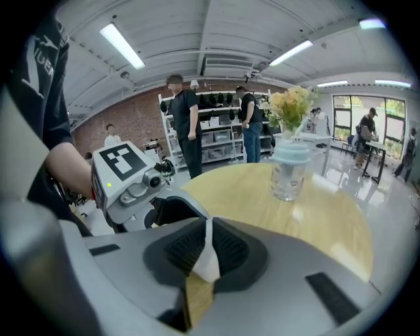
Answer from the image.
Looking at this photo, is pixel x=285, y=164 farther from the camera than pixel x=222, y=148? Yes or no?
=> No.
Need the closer of pixel x=154, y=171 and pixel x=142, y=131 to the camera.
=> Pixel x=154, y=171.
Camera distance of pixel x=161, y=91 in feet?
=> 7.4 ft.
I'd like to know the distance between pixel x=154, y=171 and pixel x=222, y=148. In feet, please.
=> 8.1 ft.
the camera and pixel x=263, y=121 more than 20 ft apart? Yes or no?
=> No.
what is distance of pixel x=240, y=160 to the camera
In feet, please.
=> 9.0 ft.
